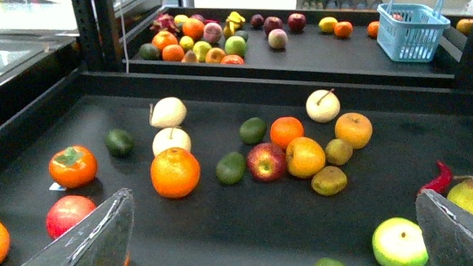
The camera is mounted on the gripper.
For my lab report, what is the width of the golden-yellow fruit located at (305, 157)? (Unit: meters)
0.082 meters

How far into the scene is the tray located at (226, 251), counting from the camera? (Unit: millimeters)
583 millimeters

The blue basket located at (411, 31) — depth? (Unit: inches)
48.4 inches

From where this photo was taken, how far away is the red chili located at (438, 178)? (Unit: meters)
0.718 meters

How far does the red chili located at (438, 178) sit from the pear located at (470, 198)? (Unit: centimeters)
10.6 centimeters

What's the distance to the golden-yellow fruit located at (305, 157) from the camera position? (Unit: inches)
28.1 inches

